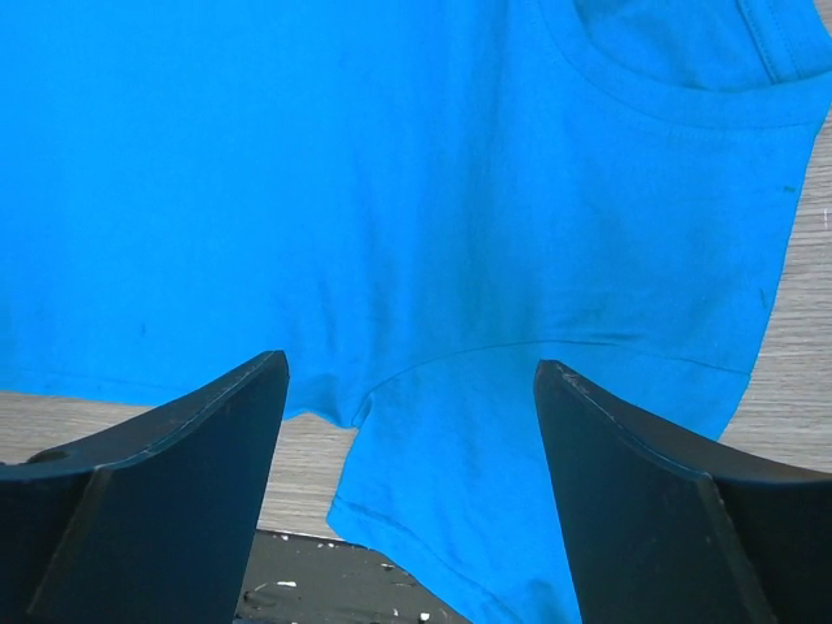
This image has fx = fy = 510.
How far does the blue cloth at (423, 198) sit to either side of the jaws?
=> right by 5 mm
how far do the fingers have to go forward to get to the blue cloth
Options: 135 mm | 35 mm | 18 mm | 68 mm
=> 135 mm
